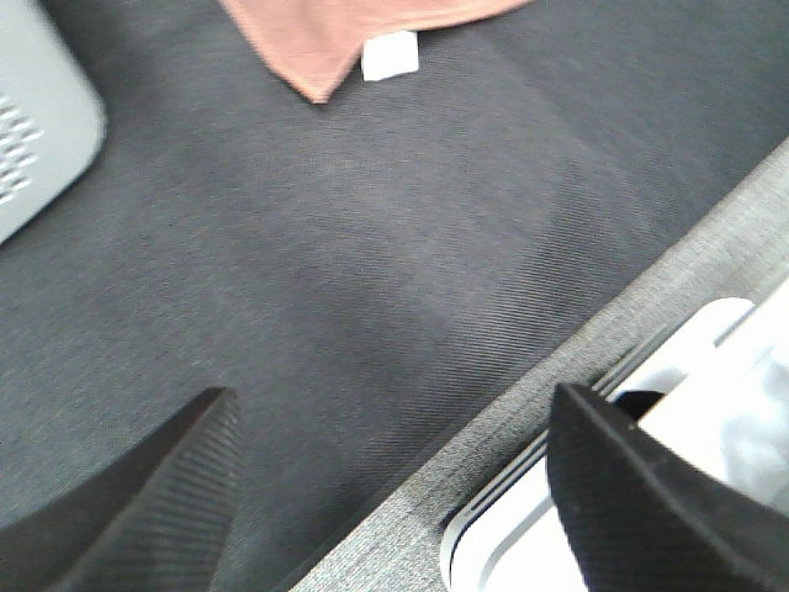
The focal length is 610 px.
Prompt: Does the tag located at <391, 56> surpass 5 centimeters in width?
Response: no

